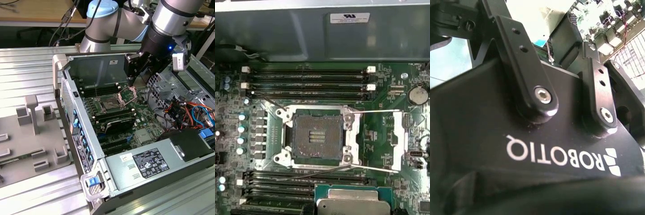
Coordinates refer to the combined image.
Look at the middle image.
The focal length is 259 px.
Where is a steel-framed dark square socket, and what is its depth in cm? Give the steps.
Position in the image: (317, 137)
Edge pixels: (283, 136), (355, 138)
Span in pixels = sqrt((355 - 283)^2 + (138 - 136)^2) = 72 px
Actual span: about 8.1 cm
Distance = focal length * actual span / span in pixels = 259 * 8.1 / 72 = 29.1 cm
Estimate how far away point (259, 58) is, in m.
0.301
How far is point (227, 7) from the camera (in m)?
0.171
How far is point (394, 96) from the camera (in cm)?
28.2
